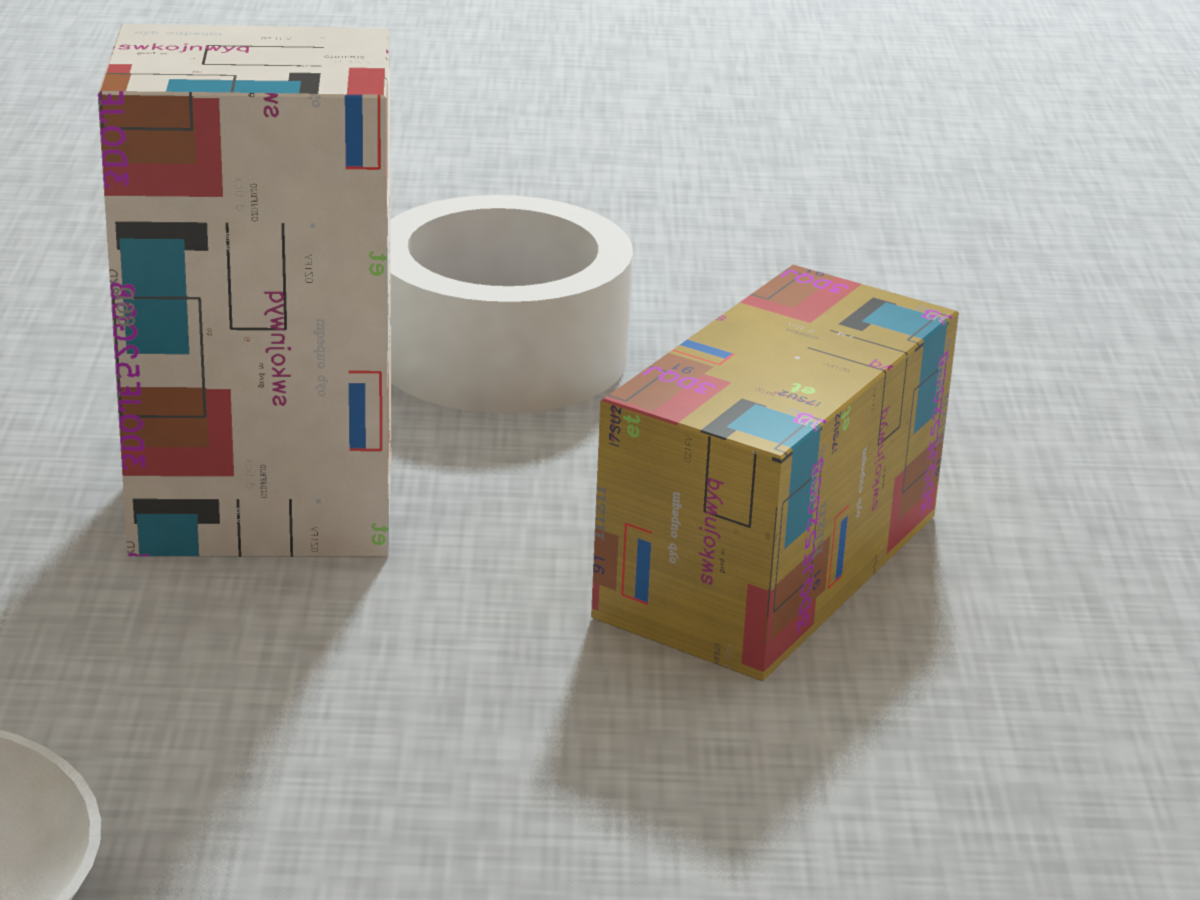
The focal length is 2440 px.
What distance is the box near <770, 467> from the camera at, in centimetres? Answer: 75.5 centimetres
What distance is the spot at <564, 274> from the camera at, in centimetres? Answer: 100.7 centimetres
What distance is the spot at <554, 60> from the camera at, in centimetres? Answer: 130.1 centimetres
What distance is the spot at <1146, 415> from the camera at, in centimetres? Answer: 96.7 centimetres
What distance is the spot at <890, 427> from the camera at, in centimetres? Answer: 82.4 centimetres
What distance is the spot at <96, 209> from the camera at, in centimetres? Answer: 110.5 centimetres
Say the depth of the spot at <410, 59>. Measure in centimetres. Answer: 129.4 centimetres
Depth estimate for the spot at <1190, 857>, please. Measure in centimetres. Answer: 72.0 centimetres
